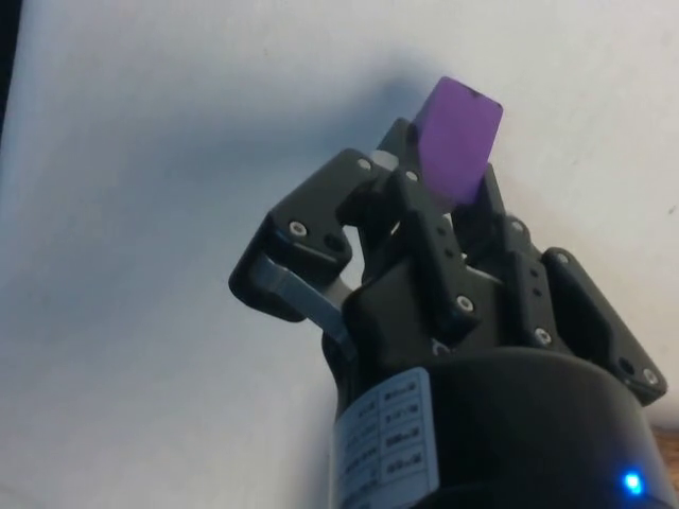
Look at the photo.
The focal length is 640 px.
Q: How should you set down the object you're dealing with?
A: Lower it gently, then open the fingers slowly.
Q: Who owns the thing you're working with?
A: I can't tell from the photo who owns it.
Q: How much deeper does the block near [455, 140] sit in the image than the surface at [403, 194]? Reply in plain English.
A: In this image, the block near [455, 140] is behind the surface at [403, 194] by roughly 5.1 centimeters.
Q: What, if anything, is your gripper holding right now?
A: My gripper is holding a purple block between its fingertips.
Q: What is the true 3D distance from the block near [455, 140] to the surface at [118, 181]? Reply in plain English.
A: In the real scene, the block near [455, 140] and the surface at [118, 181] are separated by 16.3 centimeters, point to point.
